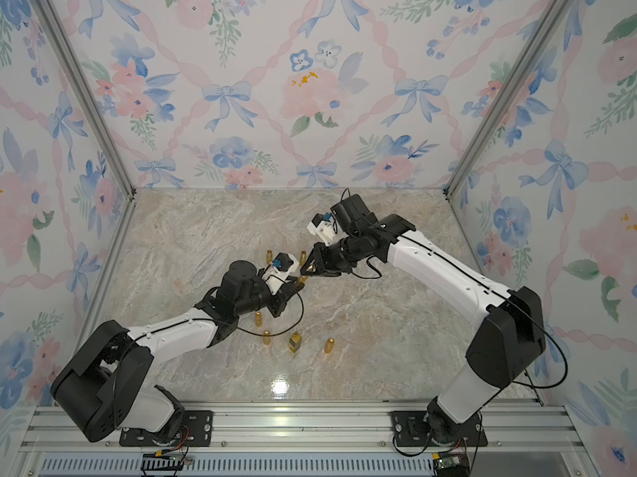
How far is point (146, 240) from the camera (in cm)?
109.4
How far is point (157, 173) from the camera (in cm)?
121.8
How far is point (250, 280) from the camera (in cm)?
66.6
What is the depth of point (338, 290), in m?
0.986
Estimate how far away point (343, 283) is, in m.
1.002
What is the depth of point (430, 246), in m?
0.559
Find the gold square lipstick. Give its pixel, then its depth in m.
(295, 340), 0.825 m
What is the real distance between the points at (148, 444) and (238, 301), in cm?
39.2
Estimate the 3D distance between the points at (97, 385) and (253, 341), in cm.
48.4
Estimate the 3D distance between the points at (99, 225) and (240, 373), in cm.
65.7
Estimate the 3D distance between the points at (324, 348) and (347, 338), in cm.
7.2
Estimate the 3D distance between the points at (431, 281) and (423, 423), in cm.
43.0
